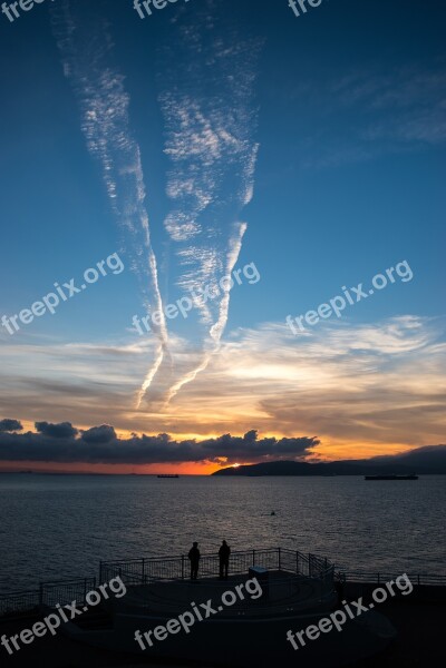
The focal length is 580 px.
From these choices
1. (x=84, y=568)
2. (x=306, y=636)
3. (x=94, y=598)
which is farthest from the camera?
(x=84, y=568)

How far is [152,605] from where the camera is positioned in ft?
65.7

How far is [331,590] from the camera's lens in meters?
22.1

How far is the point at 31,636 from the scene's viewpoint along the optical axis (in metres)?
20.1

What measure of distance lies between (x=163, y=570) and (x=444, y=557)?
43.3 meters

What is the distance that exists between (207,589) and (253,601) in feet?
7.18

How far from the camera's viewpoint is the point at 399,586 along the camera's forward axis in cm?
2595

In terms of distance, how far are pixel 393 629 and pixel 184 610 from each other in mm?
7360

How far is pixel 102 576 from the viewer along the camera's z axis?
24.1 m

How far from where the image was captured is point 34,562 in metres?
69.3

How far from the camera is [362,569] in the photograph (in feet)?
216

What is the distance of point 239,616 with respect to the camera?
19.1 metres

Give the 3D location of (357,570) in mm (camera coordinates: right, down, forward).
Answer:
(14922, 26315, 64812)

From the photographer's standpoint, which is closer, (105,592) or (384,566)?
(105,592)

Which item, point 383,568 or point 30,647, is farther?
point 383,568

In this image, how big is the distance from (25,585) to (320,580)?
4412cm

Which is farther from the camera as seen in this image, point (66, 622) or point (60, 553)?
point (60, 553)

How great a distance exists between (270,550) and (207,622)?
502 inches

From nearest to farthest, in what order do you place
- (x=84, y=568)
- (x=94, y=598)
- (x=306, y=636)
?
(x=306, y=636) < (x=94, y=598) < (x=84, y=568)

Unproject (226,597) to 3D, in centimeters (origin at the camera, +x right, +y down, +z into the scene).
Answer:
(14, 952, 2106)

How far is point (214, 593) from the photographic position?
21688 mm

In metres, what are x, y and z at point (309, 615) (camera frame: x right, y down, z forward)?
(2.86, 9.32, 19.31)

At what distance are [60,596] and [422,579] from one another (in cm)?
3464
